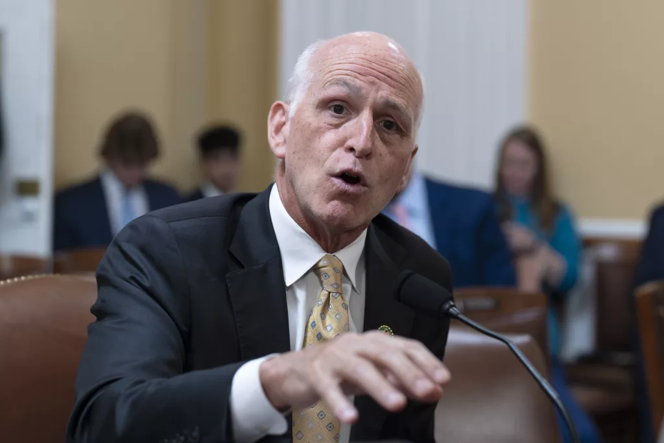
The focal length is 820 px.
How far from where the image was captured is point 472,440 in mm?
1638

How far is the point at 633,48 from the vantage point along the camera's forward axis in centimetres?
446

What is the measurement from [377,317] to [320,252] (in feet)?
0.55

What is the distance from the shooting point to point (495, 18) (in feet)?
15.4

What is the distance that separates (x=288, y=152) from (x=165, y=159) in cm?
414

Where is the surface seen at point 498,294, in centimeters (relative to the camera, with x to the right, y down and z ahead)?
(48, 21, 234)

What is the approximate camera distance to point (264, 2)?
5668mm

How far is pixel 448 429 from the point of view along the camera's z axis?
1657 mm

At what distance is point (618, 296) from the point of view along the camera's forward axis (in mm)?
4027

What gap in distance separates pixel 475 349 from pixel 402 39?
3.43 meters

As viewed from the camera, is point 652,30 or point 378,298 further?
point 652,30

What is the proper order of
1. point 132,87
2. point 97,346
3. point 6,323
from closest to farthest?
1. point 97,346
2. point 6,323
3. point 132,87

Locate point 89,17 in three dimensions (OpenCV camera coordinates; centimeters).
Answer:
(-147, -123, 496)

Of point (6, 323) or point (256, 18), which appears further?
point (256, 18)

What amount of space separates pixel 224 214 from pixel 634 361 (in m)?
2.84

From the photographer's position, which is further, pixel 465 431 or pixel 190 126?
pixel 190 126

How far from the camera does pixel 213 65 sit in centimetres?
580

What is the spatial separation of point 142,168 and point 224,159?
0.62m

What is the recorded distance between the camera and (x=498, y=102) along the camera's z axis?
4742mm

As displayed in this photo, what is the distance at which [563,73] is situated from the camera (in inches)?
184

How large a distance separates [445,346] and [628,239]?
3.08 metres

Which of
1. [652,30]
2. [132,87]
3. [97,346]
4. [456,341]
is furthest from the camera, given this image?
[132,87]

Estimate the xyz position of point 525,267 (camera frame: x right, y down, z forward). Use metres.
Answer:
(0.97, 0.23, 4.13)
